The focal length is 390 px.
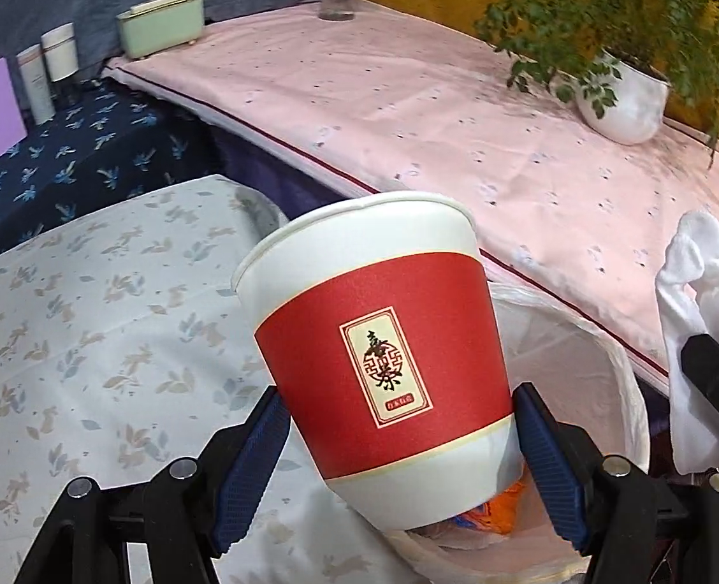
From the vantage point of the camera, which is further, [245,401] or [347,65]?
[347,65]

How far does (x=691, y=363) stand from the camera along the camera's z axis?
0.363 feet

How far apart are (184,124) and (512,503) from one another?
80.9 cm

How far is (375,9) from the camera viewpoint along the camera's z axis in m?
0.921

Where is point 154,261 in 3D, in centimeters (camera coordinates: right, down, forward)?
(-20.0, -2.8, 34.4)

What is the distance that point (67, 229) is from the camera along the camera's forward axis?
0.368m

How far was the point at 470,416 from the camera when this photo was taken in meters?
0.090

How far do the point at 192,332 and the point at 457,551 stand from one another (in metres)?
0.312

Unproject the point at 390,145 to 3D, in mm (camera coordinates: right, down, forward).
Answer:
(31, -157, 399)

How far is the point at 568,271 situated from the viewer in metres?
0.310

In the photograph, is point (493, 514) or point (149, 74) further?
point (149, 74)

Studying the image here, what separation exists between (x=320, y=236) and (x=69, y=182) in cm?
66.8

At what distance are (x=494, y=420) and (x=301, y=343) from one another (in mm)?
54

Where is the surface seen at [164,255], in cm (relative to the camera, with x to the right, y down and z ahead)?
(-19.1, -3.4, 34.8)

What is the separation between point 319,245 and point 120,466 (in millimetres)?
247

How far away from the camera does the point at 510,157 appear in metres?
0.434

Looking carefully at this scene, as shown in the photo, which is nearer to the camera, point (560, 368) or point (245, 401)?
point (245, 401)

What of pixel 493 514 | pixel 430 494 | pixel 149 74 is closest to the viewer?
pixel 430 494

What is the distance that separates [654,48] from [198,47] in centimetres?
89.4

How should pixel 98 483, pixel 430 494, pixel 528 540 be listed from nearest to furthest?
pixel 430 494 < pixel 98 483 < pixel 528 540

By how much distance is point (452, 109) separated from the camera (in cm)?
50.4

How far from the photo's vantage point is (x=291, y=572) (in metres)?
0.193

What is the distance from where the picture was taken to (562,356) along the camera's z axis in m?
0.331
